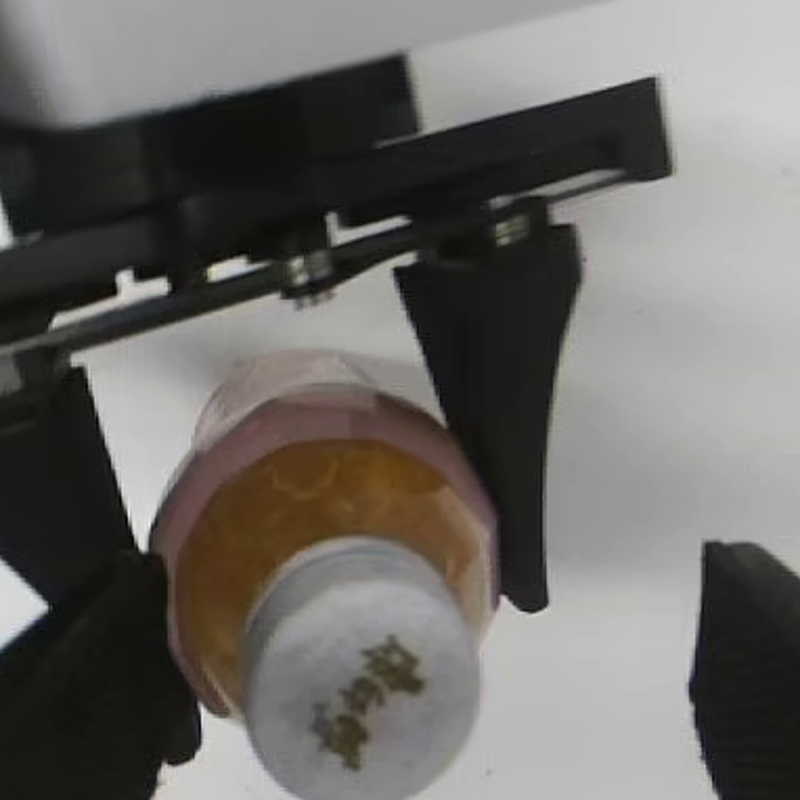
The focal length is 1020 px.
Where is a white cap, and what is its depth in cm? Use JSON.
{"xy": [359, 658], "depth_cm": 12.4}
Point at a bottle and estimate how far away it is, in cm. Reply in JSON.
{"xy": [327, 524], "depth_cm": 15.6}
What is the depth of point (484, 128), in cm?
17.0
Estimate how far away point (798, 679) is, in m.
0.09
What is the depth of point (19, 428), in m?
0.15
